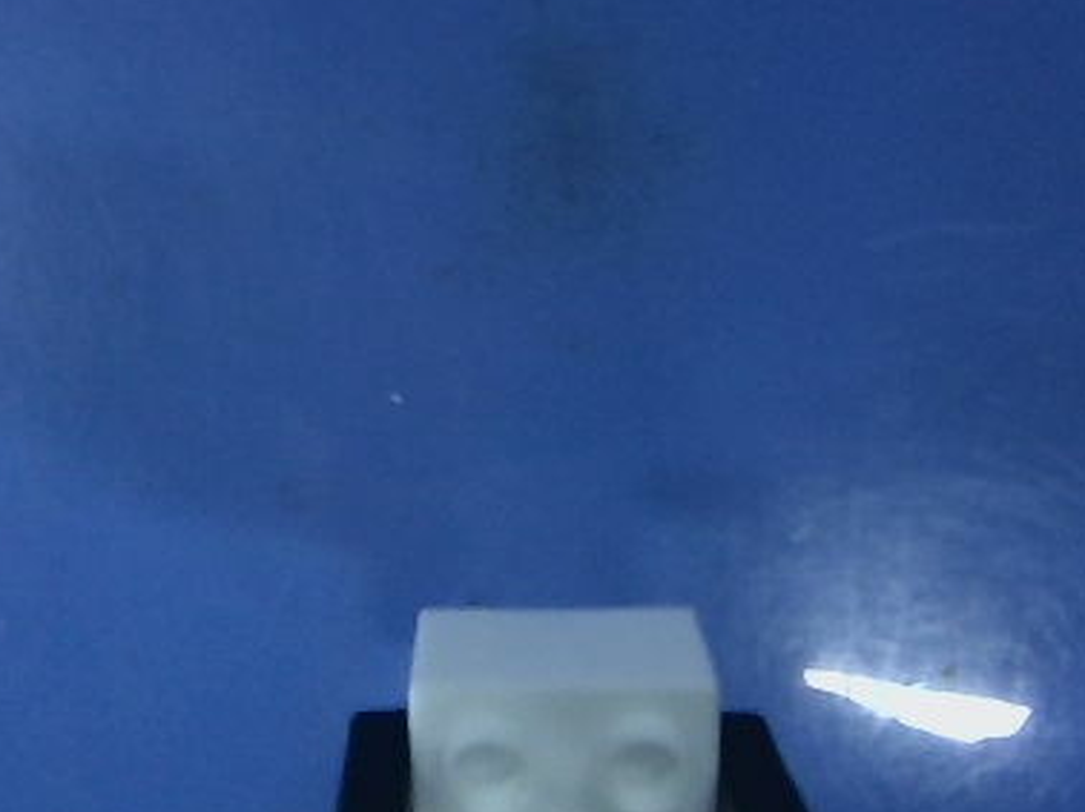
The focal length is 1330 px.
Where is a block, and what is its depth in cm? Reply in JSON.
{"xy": [564, 727], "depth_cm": 13.3}
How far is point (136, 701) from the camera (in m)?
0.19
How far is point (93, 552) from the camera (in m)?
0.19
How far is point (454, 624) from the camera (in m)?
0.15
